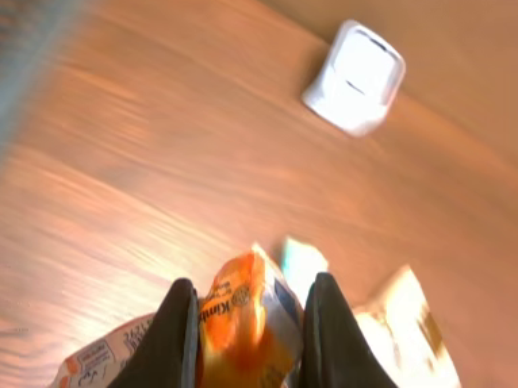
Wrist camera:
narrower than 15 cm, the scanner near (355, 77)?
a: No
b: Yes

b

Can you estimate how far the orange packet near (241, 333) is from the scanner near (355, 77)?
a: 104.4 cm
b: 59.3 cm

b

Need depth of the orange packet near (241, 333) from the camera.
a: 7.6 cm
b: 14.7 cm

a

